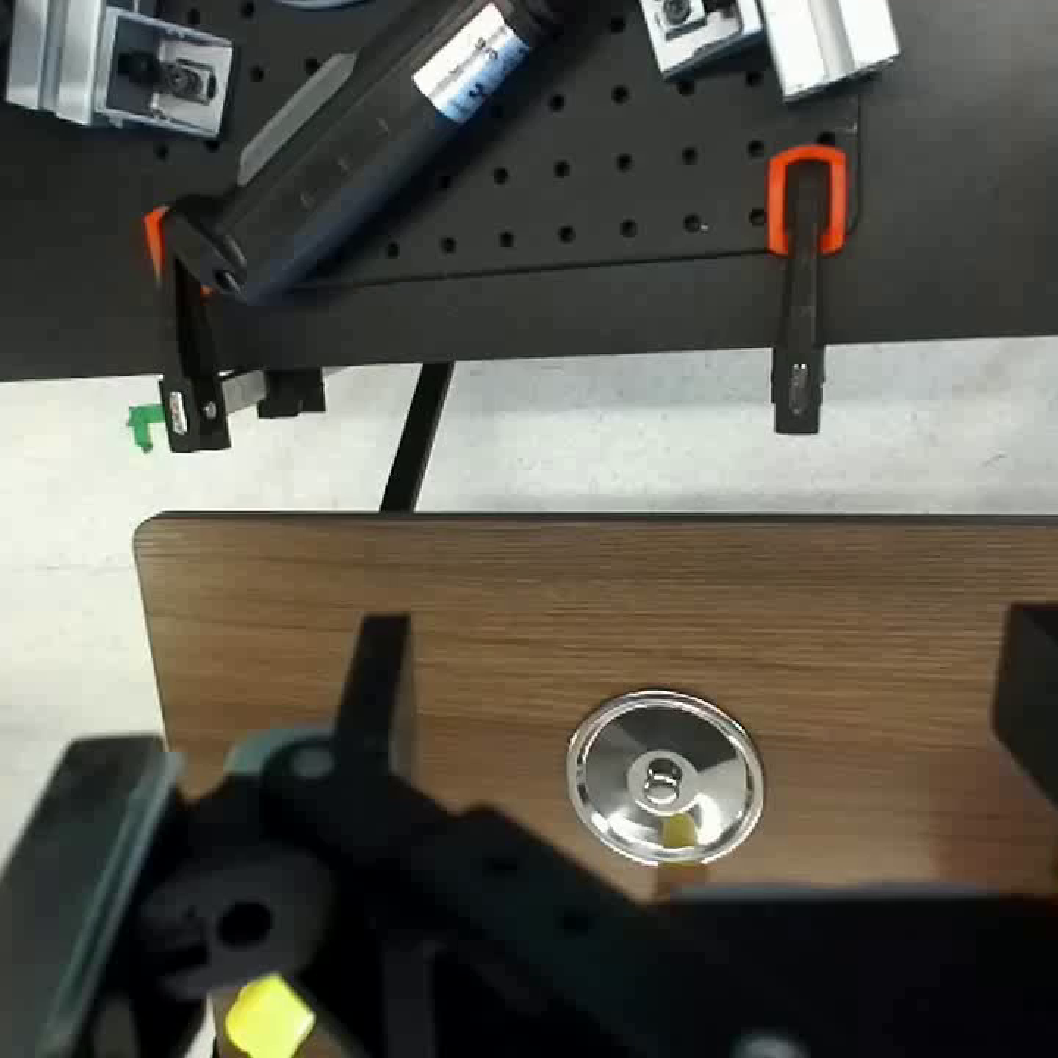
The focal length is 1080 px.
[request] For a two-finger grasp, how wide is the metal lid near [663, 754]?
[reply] about 9.8cm
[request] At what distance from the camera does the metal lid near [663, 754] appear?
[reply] about 54.0cm
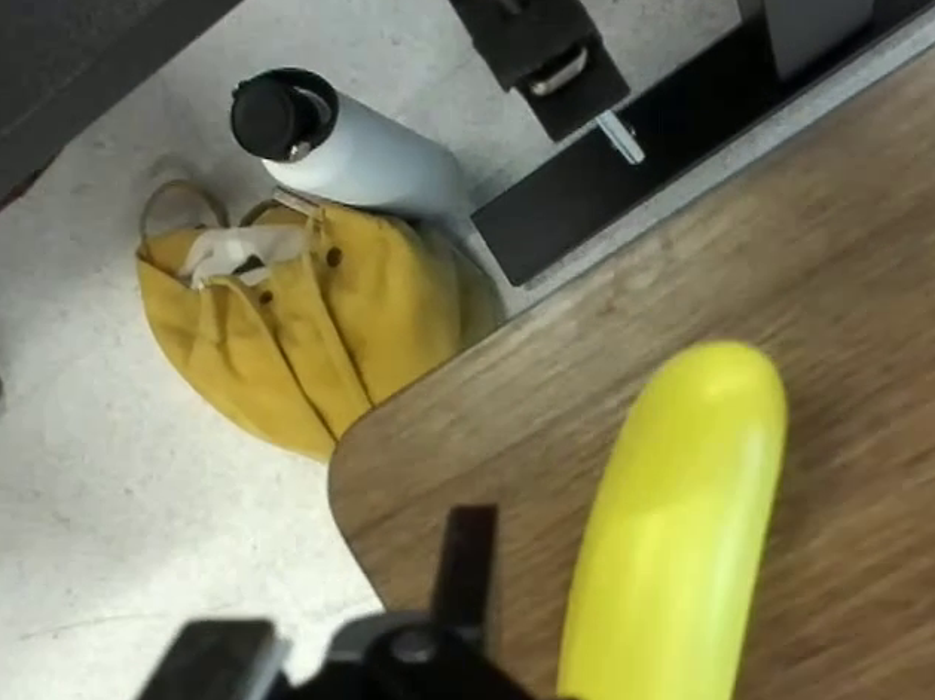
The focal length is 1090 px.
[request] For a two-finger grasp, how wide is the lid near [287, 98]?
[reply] about 6.1cm
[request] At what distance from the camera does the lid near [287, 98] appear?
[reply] about 65.5cm
